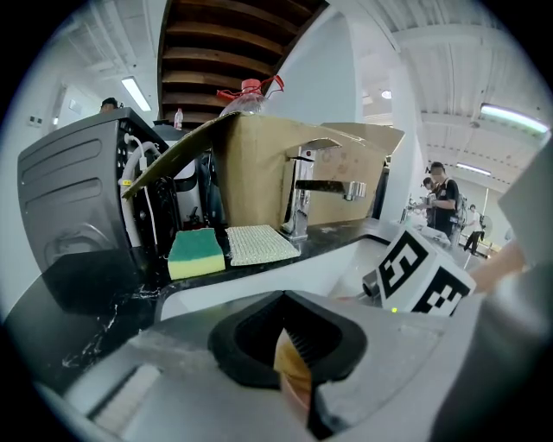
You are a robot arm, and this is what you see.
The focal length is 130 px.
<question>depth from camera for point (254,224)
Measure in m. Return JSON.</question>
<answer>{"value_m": 0.283}</answer>
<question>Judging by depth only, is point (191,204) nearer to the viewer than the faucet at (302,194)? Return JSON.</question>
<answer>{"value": false}</answer>
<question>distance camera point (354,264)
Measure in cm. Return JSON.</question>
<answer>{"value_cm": 30.6}</answer>
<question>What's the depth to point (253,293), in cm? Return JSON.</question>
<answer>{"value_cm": 17.6}</answer>
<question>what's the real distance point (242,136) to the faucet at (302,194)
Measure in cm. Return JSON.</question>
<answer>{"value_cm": 15.4}</answer>
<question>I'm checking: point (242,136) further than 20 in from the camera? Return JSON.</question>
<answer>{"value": false}</answer>
